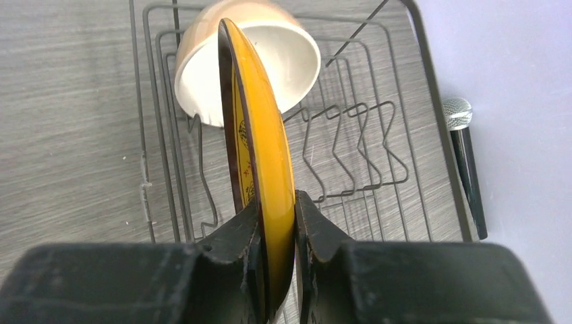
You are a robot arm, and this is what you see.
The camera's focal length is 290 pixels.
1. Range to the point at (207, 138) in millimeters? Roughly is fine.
293mm
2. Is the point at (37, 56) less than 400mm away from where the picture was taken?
yes
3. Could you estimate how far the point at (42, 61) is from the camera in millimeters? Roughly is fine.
244mm
